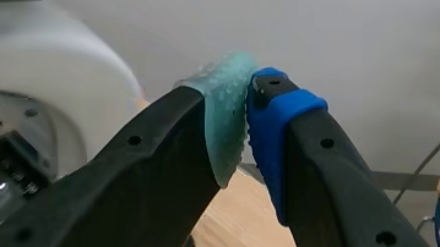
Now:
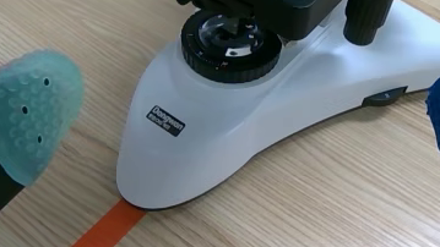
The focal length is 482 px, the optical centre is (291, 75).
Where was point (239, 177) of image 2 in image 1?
out of view
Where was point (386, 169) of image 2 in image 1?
out of view
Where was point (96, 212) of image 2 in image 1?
out of view
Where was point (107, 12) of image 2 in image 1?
out of view
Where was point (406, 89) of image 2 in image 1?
out of view
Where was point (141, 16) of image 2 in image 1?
out of view
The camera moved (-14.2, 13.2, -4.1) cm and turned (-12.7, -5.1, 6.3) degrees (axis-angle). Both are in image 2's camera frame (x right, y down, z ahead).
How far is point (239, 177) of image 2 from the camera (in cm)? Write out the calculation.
Same point in image 1: out of view, so can't triangulate
Depth ≈ 33.8 cm
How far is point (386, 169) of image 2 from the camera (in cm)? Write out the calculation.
Same point in image 1: out of view, so can't triangulate
Depth ≈ 36.3 cm
